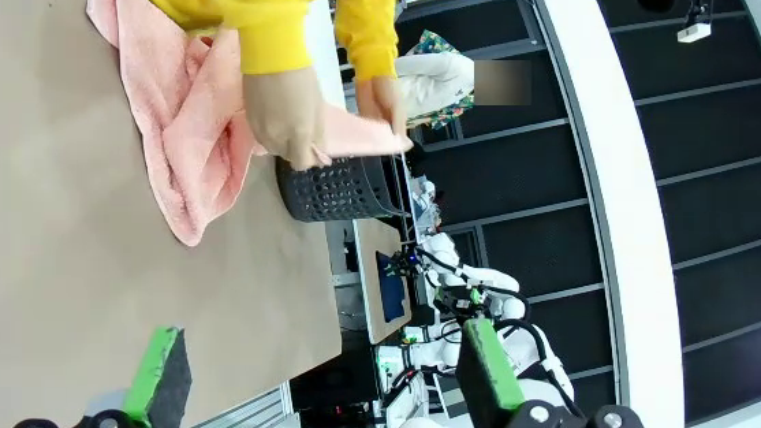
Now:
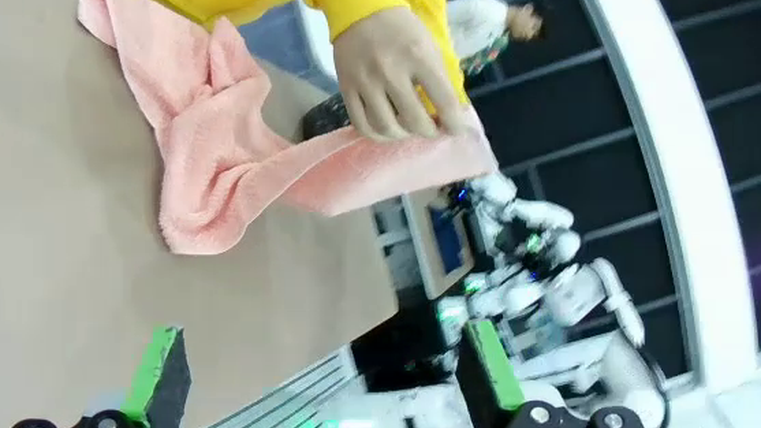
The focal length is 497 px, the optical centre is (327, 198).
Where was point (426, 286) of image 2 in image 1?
[369, 330]
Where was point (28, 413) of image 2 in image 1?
out of view
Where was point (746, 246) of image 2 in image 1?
[681, 324]
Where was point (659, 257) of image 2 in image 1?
[597, 326]
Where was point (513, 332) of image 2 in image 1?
[443, 387]
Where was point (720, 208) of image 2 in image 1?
[664, 283]
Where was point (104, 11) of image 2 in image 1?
[112, 9]
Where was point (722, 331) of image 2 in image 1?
[654, 402]
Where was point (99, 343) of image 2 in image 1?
[66, 343]
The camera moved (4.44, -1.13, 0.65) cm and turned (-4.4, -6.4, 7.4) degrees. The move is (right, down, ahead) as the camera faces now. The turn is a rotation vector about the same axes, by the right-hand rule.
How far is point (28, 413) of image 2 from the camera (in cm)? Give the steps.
Same point in image 1: out of view, so can't triangulate
Estimated depth ≈ 34.9 cm
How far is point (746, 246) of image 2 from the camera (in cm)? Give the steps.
Same point in image 1: (681, 324)
Lens distortion: too large to triangulate
Estimated depth ≈ 284.6 cm
